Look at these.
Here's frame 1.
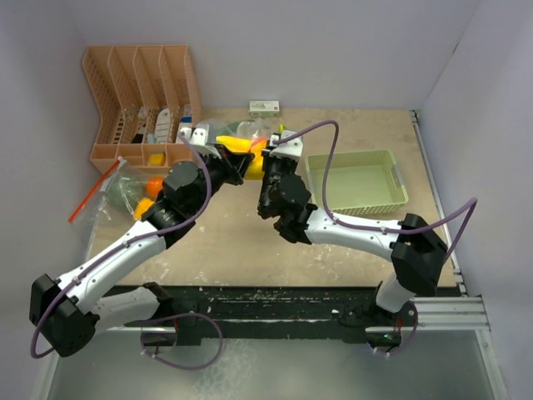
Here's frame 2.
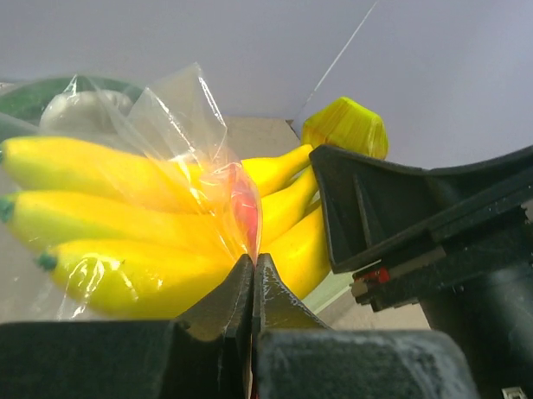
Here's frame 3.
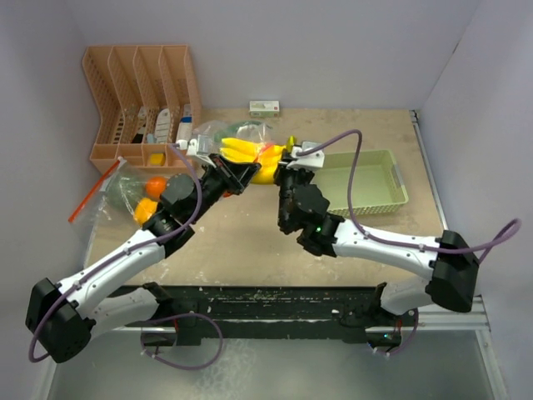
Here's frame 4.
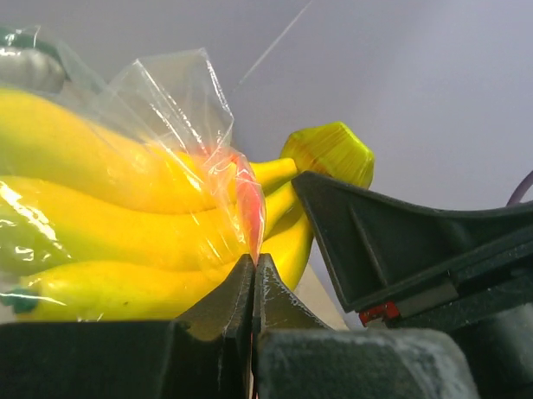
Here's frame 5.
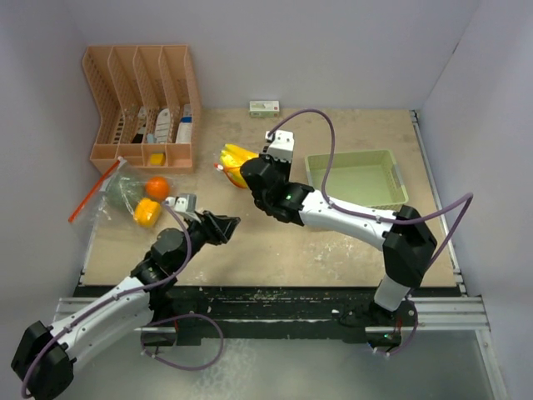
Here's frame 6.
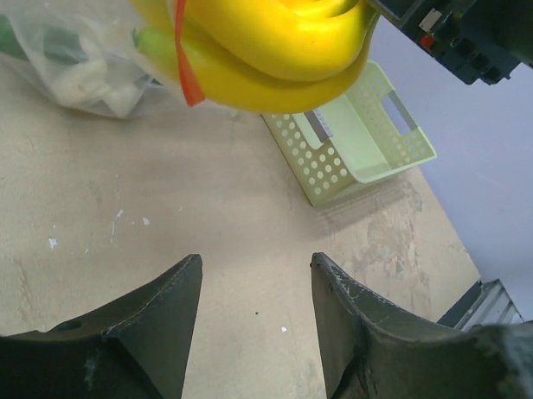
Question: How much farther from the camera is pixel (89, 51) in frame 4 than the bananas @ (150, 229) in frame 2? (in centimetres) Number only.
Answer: 43.3

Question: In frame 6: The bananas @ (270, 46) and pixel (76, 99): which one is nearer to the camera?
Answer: bananas @ (270, 46)

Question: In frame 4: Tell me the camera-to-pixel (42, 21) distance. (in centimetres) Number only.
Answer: 51.3

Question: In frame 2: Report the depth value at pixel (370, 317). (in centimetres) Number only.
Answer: 61.5

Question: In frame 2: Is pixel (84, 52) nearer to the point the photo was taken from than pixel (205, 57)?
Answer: yes

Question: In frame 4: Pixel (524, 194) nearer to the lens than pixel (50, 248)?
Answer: no

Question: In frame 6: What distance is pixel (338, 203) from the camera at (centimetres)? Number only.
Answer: 47.9

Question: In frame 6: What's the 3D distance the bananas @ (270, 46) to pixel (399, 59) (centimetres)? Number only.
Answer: 72.2

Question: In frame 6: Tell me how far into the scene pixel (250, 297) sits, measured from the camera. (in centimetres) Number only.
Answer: 31.8

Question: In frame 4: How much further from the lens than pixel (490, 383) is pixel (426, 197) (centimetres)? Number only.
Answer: 53.4

